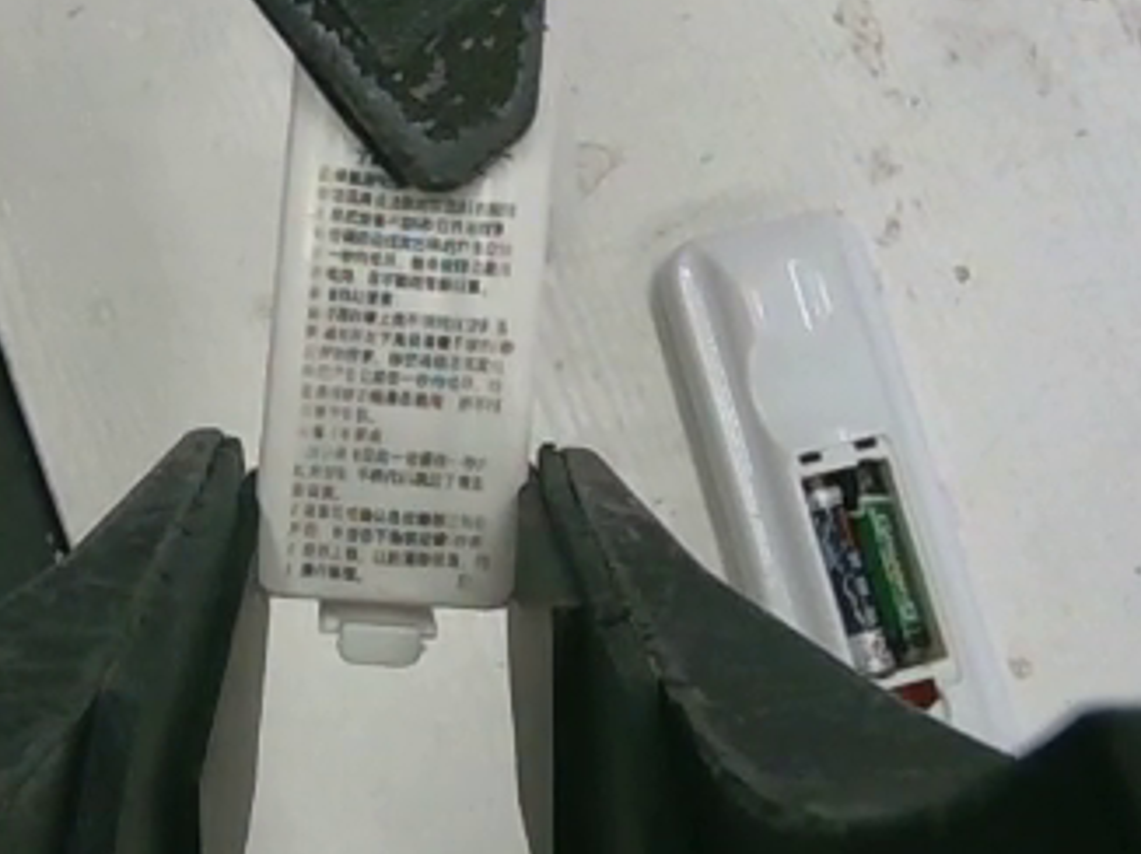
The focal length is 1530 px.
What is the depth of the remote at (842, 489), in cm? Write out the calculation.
Real size ~ 5.0 cm
Edge pixels: (716, 528), (931, 463)
Apparent size = sqrt((931 - 716)**2 + (528 - 463)**2) = 225 px
Distance from the camera = focal length * real size / apparent size = 1530 * 5.0 / 225 = 34.0 cm
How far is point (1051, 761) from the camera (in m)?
0.04
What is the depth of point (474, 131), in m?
0.13
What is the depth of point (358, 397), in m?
0.13
